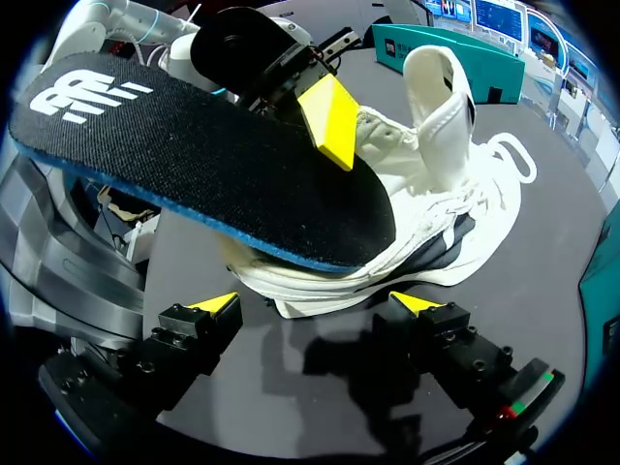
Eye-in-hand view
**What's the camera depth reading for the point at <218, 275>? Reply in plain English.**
Looking through the camera, the point at <218, 275> is about 0.220 m away.

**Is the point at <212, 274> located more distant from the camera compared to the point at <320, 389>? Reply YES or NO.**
YES.

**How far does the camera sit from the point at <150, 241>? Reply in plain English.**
The camera's distance to the point at <150, 241> comes out to 0.637 m.

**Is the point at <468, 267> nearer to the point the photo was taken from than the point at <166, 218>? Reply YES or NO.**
YES.

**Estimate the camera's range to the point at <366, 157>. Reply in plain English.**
The point at <366, 157> sits 0.133 m from the camera.

